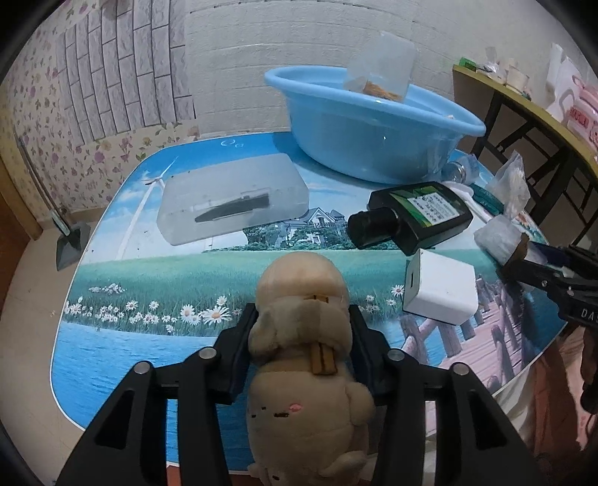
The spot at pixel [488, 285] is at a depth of 14.4 cm.
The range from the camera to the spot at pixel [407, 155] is 17.0 cm.
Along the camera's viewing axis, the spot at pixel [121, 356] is 10.1 cm out.
